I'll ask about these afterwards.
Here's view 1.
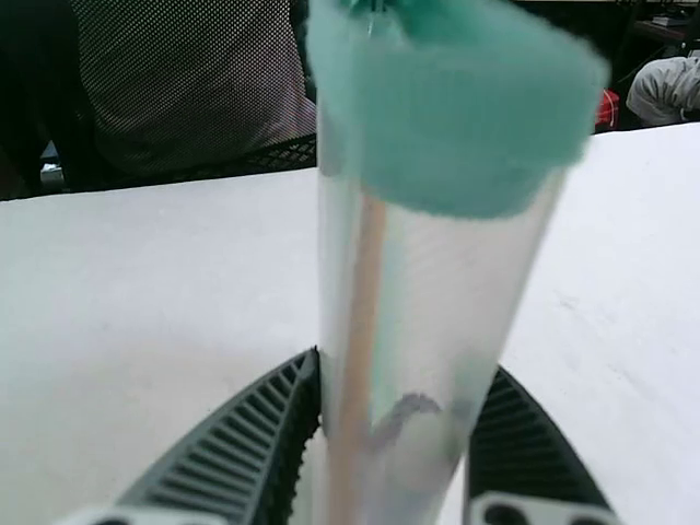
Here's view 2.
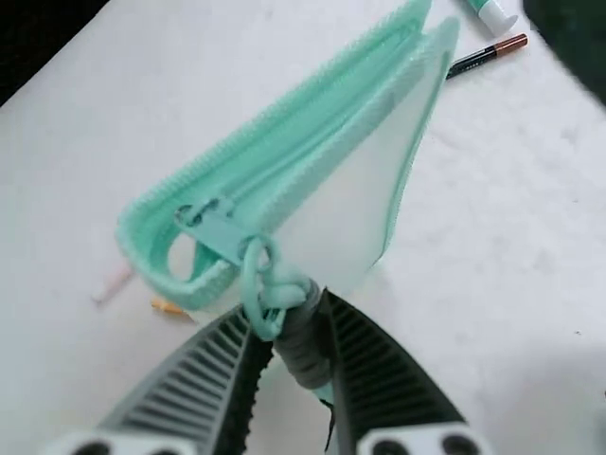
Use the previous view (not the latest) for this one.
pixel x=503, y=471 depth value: 87 millimeters.
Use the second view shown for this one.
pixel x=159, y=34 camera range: 370 millimeters.
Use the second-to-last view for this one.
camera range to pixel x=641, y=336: 302 millimeters.
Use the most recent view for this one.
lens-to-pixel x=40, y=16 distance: 390 millimeters.
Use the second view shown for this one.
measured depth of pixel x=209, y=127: 347 millimeters.
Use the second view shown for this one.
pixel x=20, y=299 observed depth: 356 millimeters.
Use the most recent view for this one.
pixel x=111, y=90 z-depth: 370 millimeters.
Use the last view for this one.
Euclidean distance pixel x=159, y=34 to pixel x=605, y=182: 362 millimeters.
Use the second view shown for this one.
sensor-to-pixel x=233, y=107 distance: 346 millimeters.
